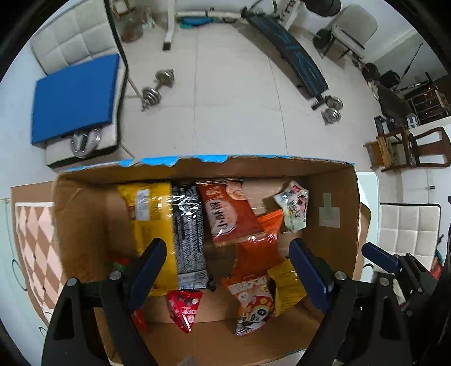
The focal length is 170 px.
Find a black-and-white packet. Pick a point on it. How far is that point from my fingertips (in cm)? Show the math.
Where the fingertips would meet: at (227, 236), depth ~ 13.1 cm
Black-and-white packet: at (187, 234), depth ~ 20.2 cm
Forward = object depth - fingertip depth = 20.2 - 13.1 = 7.1 cm
Right of the fingertips ~ -4.8 cm
Down from the fingertips ~ 1.7 cm
Total distance = sqrt(forward**2 + right**2 + down**2) = sqrt(7.1**2 + (-4.8)**2 + 1.7**2) = 8.7 cm
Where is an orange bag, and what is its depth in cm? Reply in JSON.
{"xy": [262, 248], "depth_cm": 20.9}
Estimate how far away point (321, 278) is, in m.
0.069
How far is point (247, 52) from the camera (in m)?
1.065
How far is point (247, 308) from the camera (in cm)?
20.1
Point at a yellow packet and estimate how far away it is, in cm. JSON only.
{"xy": [152, 225], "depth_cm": 18.7}
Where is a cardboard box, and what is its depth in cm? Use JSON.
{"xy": [82, 220], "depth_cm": 15.3}
